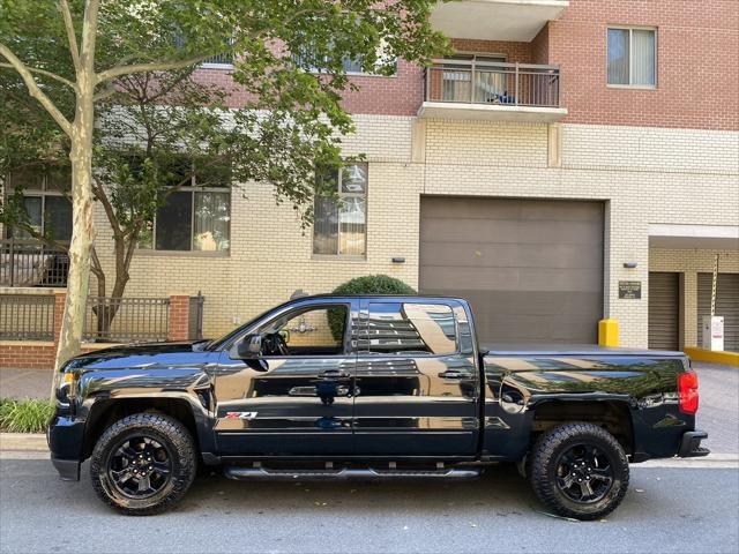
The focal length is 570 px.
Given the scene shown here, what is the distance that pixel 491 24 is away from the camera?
1334cm

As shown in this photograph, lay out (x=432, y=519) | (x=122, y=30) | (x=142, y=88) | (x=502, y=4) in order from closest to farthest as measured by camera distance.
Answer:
(x=432, y=519) → (x=122, y=30) → (x=142, y=88) → (x=502, y=4)

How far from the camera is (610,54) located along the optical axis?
13602mm

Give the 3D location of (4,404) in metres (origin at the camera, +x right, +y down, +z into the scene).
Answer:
(-4.44, 1.55, 6.93)

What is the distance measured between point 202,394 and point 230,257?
8.71 meters

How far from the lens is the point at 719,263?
16266 millimetres

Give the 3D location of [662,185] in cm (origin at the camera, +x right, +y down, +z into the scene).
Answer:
(691, -217, 1347)

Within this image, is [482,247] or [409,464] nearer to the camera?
[409,464]

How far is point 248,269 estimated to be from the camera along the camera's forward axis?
42.4 ft

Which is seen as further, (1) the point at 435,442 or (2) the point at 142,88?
(2) the point at 142,88

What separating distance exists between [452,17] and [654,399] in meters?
10.9

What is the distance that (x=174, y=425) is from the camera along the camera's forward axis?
4.55 metres

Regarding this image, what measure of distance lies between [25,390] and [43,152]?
13.1ft

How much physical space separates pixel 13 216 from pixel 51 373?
2926mm

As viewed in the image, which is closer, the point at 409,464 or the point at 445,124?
the point at 409,464

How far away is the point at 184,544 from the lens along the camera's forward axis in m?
3.99

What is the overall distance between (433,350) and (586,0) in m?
12.1

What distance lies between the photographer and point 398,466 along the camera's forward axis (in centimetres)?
469

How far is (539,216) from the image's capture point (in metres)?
13.6

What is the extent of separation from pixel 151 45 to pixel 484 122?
761 cm

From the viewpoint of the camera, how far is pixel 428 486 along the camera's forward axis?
5289 mm

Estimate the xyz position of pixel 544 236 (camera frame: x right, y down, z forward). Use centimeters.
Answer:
(418, -98, 1364)

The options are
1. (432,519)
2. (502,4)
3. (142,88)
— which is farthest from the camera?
(502,4)
